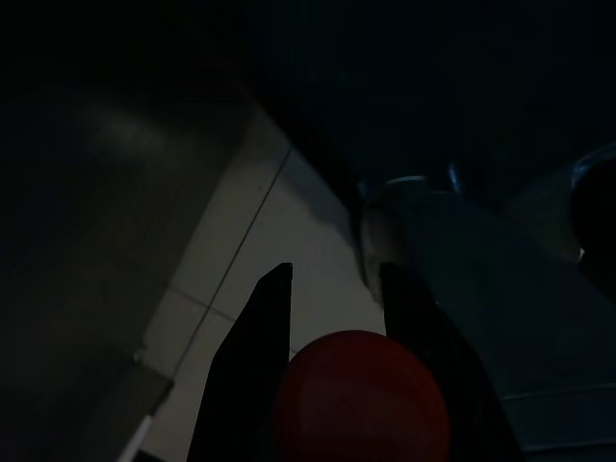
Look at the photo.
viewer distance to the spot at pixel (134, 372): 81 centimetres
the spot at pixel (322, 389) distance from lens: 6 centimetres
distance from camera to the spot at pixel (300, 433): 6 centimetres
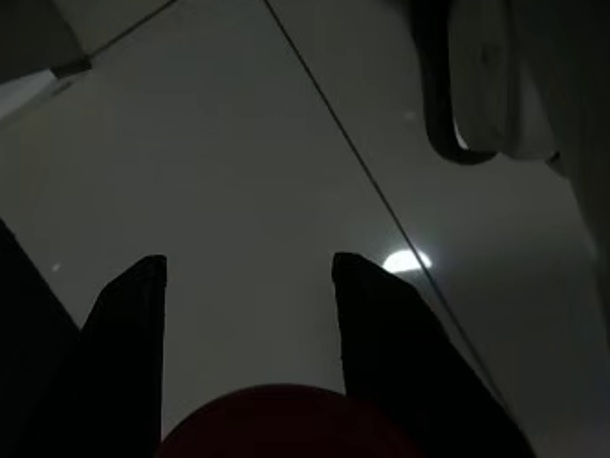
viewer distance to the spot at pixel (261, 33): 61 centimetres
the spot at pixel (332, 242) distance from lens: 67 centimetres
distance from camera to the spot at pixel (394, 107): 63 centimetres
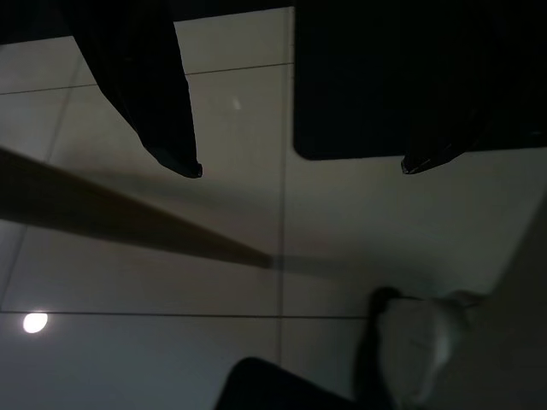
viewer distance to the spot at pixel (417, 163): 11 centimetres
the spot at pixel (279, 52) distance from lens: 81 centimetres
distance from camera to the spot at pixel (71, 83): 87 centimetres
